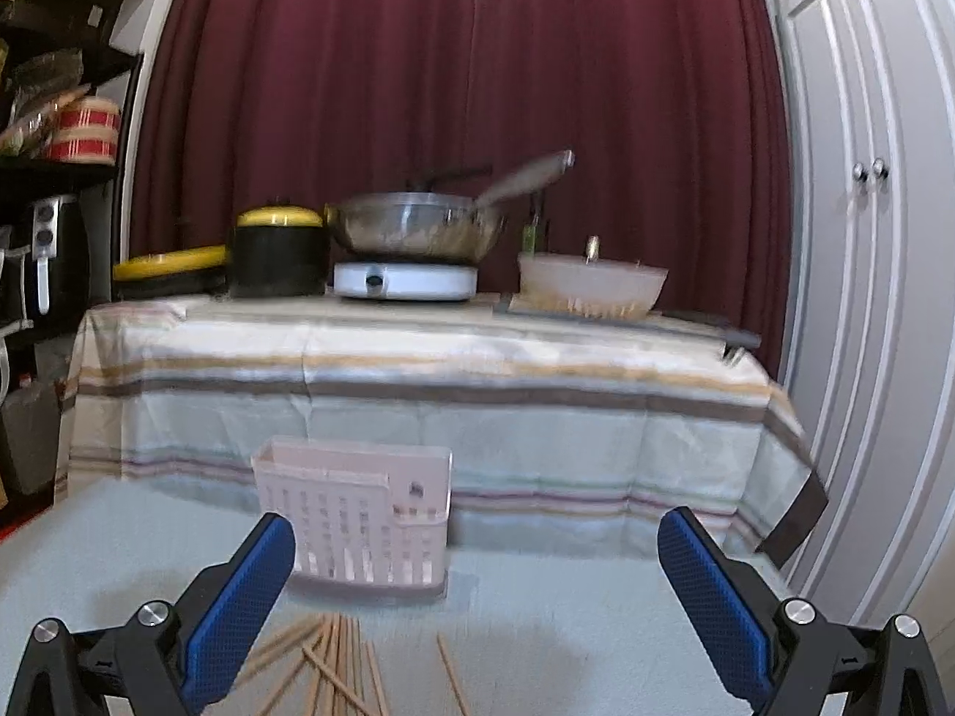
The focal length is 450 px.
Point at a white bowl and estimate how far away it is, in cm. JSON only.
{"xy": [553, 282], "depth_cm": 62.0}
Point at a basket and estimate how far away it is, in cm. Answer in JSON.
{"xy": [366, 511], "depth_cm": 38.4}
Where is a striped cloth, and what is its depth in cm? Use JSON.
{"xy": [578, 431], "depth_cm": 56.0}
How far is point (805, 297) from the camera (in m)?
0.868
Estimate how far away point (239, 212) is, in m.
1.043
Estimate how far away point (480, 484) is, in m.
0.594
